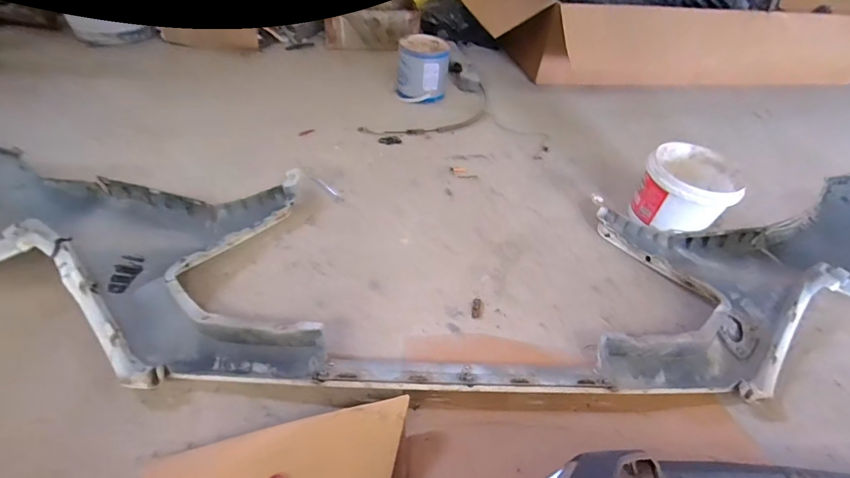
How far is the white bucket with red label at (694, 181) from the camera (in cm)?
87.7
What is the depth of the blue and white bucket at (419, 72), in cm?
126.4
